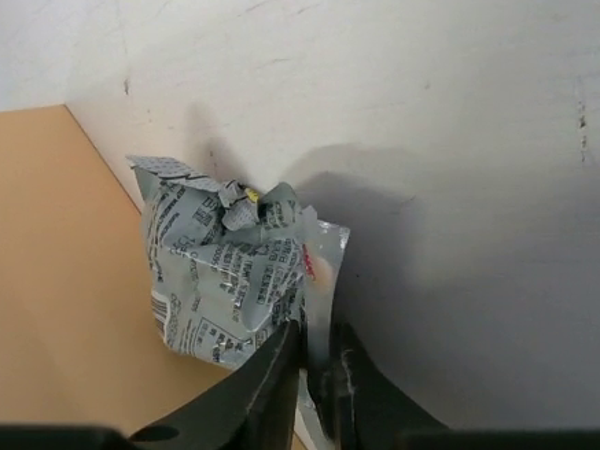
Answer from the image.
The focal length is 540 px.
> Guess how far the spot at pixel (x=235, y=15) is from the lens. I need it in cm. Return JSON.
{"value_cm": 14.5}
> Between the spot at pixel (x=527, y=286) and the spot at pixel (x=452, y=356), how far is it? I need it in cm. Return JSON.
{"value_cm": 2.8}
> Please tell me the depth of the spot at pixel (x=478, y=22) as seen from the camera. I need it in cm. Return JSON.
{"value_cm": 9.8}
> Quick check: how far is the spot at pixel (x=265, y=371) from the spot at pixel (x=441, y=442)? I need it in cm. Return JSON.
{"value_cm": 7.4}
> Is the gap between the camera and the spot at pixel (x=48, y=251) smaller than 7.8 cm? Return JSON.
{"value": false}
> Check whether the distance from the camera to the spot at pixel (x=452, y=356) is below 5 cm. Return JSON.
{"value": false}
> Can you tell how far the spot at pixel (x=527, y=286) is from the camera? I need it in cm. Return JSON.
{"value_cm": 10.3}
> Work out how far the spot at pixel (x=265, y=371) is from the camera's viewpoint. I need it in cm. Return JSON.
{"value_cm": 10.3}
